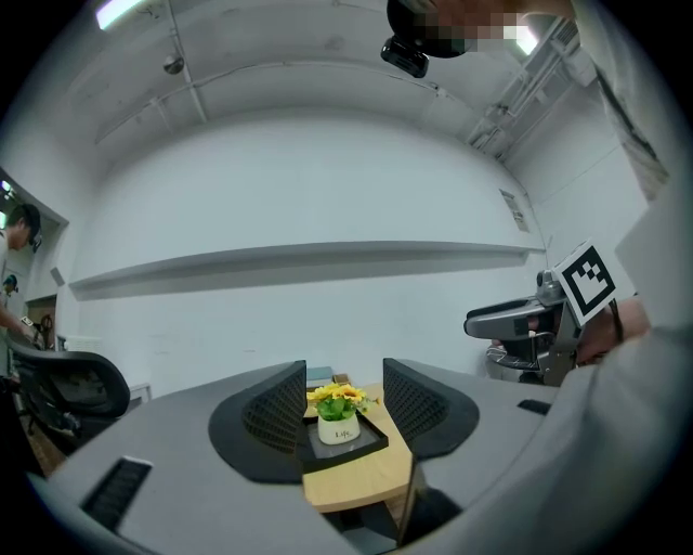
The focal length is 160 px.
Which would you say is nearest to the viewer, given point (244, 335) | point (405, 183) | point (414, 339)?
point (244, 335)

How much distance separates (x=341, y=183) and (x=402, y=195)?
1.333 ft

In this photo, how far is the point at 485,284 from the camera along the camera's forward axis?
1.111 m

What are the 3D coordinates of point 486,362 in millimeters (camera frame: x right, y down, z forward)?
(1047, 634, 923)

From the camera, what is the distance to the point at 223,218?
75.2cm

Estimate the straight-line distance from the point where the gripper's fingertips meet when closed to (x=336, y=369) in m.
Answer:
0.800

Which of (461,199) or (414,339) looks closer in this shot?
(414,339)

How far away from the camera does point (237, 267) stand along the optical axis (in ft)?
2.779

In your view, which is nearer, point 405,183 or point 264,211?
point 264,211

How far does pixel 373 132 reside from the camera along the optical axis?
119.9cm

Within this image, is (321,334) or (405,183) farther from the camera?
(405,183)

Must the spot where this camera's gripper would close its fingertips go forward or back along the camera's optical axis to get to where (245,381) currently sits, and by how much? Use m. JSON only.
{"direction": "back", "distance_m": 0.038}

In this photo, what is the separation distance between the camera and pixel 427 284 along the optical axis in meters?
1.011

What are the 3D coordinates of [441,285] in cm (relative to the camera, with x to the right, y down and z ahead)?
(64.4, 5.0, 102.8)

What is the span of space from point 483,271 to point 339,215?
4.122 feet

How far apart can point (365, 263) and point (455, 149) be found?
192.8 cm

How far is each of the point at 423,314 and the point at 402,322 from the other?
6.35 inches

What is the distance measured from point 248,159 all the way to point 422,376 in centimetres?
142.3

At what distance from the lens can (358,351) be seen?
2.725ft

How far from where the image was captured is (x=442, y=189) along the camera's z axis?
1.101 m

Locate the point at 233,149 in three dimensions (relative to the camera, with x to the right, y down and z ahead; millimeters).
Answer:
(-890, -1013, 919)

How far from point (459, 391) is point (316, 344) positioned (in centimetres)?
83.3

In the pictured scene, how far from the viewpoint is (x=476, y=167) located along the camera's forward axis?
1404 mm

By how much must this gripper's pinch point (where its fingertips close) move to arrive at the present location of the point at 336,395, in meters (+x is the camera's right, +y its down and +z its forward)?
(-0.040, 0.288, 0.307)

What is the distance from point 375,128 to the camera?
1233 millimetres

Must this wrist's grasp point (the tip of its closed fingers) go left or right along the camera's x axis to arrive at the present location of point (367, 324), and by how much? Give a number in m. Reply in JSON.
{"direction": "right", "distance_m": 0.104}

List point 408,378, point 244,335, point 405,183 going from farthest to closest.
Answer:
point 405,183 > point 244,335 > point 408,378
